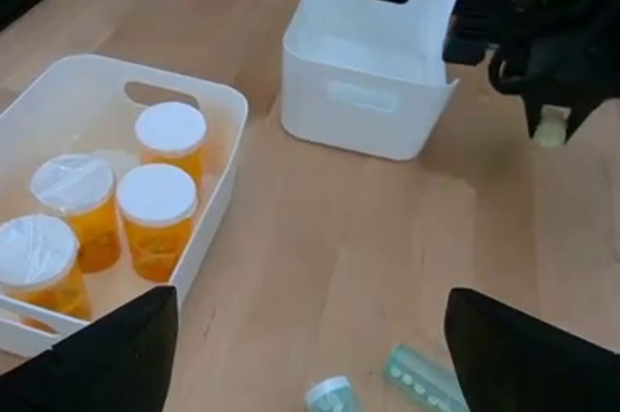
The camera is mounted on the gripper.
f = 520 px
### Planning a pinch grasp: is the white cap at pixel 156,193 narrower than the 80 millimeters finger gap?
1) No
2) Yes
2

